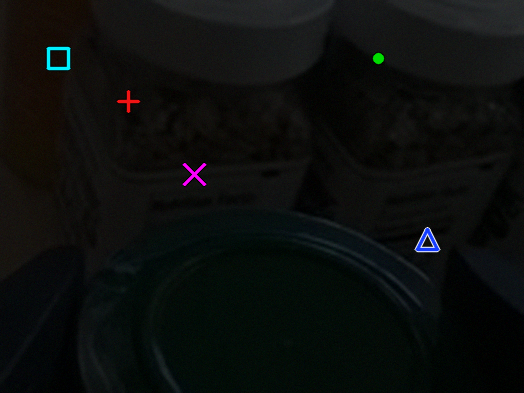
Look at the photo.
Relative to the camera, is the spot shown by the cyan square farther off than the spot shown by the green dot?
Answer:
Yes.
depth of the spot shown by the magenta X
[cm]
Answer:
About 16.4 cm from the camera.
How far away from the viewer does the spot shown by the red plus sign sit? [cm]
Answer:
The spot shown by the red plus sign sits about 15.8 cm away.
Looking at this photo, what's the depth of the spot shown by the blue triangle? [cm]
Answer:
I'd estimate 20.1 cm.
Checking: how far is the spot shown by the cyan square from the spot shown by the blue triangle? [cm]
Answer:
Straight line: 10.4 cm.
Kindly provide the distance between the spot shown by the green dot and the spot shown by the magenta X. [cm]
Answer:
The distance is about 4.1 cm.
